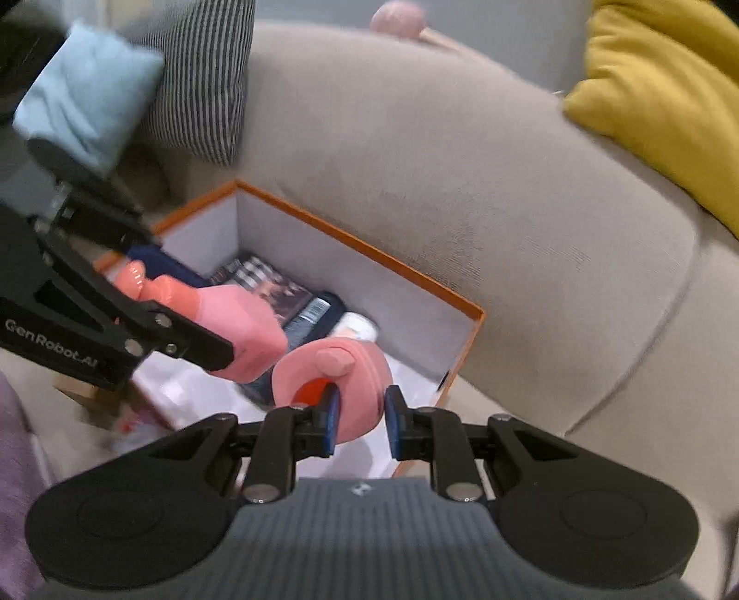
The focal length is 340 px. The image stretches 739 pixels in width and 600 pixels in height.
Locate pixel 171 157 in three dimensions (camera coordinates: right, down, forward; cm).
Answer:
(-32.3, -27.3, 48.6)

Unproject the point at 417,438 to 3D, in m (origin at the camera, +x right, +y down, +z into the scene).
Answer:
(0.015, 0.034, 0.098)

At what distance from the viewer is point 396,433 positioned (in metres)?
0.102

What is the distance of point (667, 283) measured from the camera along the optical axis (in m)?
0.249

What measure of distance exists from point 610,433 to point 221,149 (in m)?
0.585

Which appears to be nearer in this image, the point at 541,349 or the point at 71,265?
the point at 71,265

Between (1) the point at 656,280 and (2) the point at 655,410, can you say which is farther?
(2) the point at 655,410

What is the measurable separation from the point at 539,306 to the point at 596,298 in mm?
61

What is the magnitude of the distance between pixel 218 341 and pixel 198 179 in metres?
0.430

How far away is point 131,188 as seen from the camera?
497 millimetres

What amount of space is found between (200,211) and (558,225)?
1.163 feet

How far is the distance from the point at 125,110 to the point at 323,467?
1.522 ft

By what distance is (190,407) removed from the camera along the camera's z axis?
309 mm

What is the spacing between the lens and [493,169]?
0.963ft

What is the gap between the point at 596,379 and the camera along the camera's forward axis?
1.040ft

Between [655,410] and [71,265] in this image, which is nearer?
[71,265]

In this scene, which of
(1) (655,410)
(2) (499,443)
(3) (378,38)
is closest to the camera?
(2) (499,443)

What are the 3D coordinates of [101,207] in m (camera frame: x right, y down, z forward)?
(-0.123, -0.053, 0.126)

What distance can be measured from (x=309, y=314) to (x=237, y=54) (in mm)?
315

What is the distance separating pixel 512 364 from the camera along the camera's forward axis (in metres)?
0.363

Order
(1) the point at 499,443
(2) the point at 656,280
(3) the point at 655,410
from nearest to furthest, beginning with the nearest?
(1) the point at 499,443 → (2) the point at 656,280 → (3) the point at 655,410

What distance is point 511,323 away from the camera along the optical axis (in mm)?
341

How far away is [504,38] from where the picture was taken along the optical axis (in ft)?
1.081
